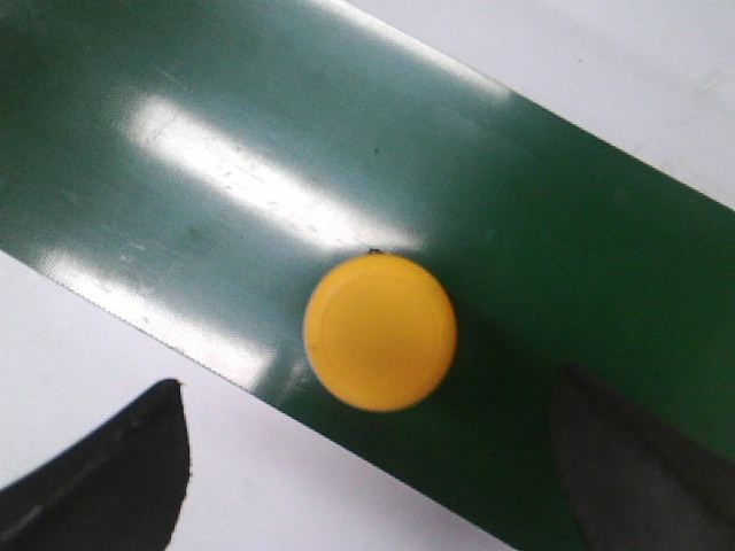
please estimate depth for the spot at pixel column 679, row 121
Maybe 28 centimeters.

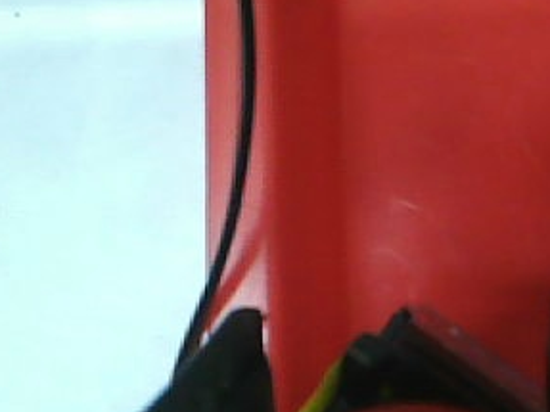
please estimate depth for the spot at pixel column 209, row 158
Maybe 19 centimeters.

